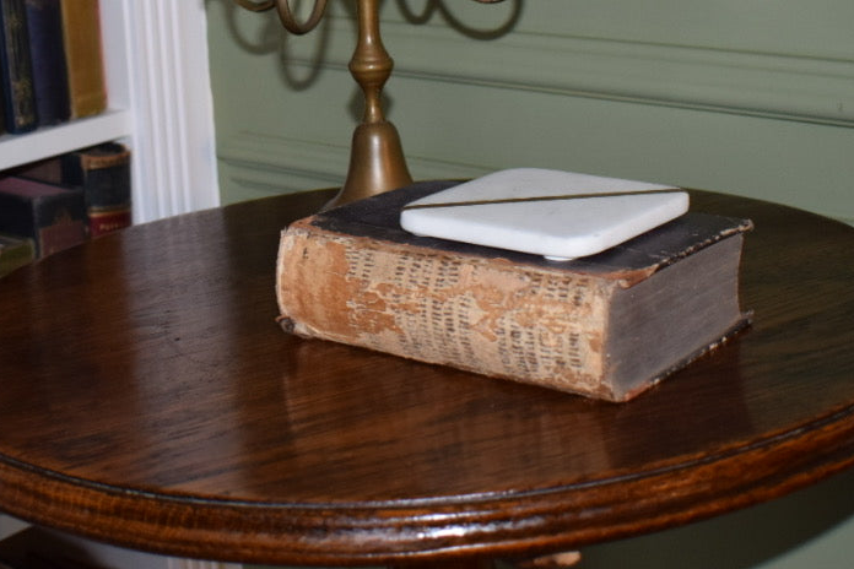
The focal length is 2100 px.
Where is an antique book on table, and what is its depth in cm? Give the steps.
Location: (514, 297)
Edge pixels: (275, 281), (745, 316)
Span in pixels = √((745 − 275)² + (316 − 281)²) = 471 px
True span ≈ 22.2 cm
Depth = focal length × true span / span in pixels = 2100 × 22.2 / 471 = 99.0 cm
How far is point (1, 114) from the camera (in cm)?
143.9
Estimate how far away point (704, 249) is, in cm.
100.4
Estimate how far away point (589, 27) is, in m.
1.351
